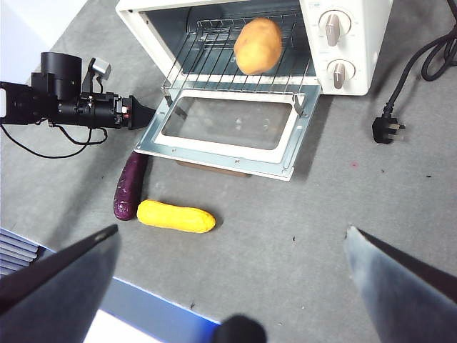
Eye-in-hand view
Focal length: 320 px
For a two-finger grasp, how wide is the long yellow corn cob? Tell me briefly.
About 3.4 cm, judging by the image.
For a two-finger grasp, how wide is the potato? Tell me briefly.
About 6.9 cm, judging by the image.
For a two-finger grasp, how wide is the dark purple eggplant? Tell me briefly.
About 4.6 cm, judging by the image.
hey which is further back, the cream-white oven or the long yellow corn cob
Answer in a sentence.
The farther one is the long yellow corn cob.
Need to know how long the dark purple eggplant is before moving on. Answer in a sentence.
I make the dark purple eggplant about 12.4 cm.
